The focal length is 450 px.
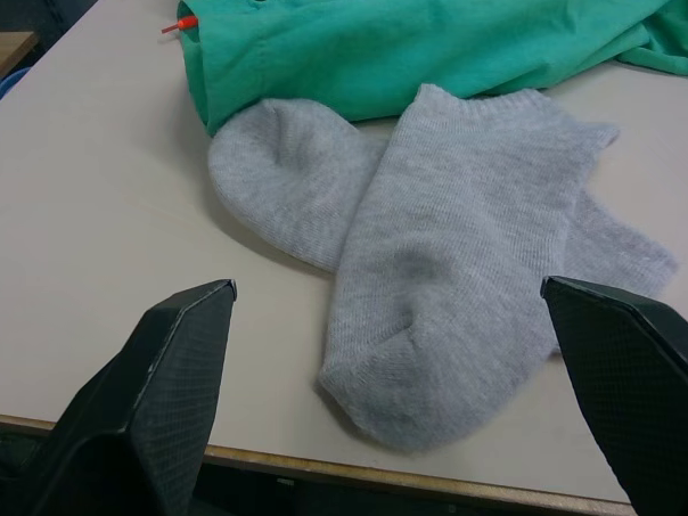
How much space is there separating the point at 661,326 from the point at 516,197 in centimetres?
11.8

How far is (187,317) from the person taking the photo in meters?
0.075

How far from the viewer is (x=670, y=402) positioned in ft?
0.206

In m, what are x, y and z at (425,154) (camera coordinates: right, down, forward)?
(0.036, -0.046, 0.199)

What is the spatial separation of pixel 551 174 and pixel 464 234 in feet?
0.198

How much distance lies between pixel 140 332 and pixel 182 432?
17 mm

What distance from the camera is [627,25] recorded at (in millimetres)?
256

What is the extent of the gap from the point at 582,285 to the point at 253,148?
6.29 inches

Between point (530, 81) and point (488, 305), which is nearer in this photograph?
point (488, 305)

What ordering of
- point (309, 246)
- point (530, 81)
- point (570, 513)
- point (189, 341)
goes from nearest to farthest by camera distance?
point (189, 341) → point (570, 513) → point (309, 246) → point (530, 81)

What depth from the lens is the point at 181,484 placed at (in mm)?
67

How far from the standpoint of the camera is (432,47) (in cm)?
22.8

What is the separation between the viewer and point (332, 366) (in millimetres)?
139

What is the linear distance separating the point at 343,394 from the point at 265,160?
0.386 ft

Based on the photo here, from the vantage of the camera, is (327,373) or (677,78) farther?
(677,78)

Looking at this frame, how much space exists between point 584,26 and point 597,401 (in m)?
0.248

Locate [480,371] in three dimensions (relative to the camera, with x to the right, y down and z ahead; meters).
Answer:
(0.039, 0.033, 0.128)

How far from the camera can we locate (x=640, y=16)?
25.8cm

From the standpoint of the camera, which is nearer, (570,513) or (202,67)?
(570,513)

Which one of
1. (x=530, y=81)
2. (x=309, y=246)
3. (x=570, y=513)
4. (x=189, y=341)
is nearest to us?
(x=189, y=341)

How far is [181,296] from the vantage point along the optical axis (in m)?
0.085

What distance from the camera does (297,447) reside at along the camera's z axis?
0.139 metres

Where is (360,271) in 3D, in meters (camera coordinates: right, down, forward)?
(0.006, 0.005, 0.157)
